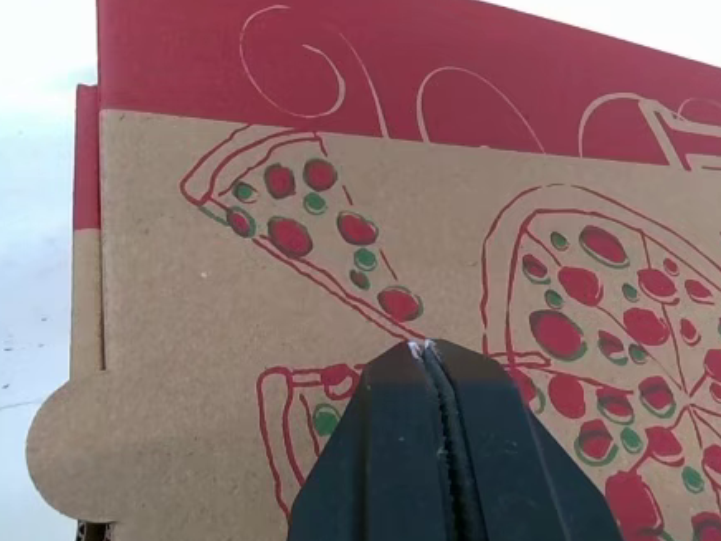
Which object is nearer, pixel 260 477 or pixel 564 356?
pixel 260 477

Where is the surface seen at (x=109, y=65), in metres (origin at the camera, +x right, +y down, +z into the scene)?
(-0.044, -0.036, 0.116)

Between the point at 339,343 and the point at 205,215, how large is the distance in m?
0.030

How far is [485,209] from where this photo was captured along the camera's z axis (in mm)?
133

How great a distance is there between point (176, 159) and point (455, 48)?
7.9cm

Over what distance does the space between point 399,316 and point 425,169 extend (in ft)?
0.117

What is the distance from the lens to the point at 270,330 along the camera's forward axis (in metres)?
0.102

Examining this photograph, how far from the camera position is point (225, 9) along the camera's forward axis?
13.4 cm

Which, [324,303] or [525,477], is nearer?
[525,477]

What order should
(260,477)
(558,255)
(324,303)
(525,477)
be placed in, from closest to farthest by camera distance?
(525,477), (260,477), (324,303), (558,255)

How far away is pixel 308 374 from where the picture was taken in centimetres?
10.0

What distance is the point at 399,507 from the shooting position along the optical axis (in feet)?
0.204

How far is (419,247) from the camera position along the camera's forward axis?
12.2cm

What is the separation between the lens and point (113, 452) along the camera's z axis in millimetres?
84

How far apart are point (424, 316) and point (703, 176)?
0.101 metres

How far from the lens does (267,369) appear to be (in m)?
0.098

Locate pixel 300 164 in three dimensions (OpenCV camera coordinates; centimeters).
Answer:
(-1.1, -1.9, 12.0)

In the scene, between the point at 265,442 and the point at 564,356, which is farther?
the point at 564,356

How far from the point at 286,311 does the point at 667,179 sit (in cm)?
10.9

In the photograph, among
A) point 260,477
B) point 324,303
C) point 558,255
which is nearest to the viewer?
point 260,477

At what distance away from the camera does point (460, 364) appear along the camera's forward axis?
0.285ft

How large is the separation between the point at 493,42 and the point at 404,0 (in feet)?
0.083

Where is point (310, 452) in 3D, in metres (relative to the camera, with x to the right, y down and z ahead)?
(-0.007, 0.026, 0.093)
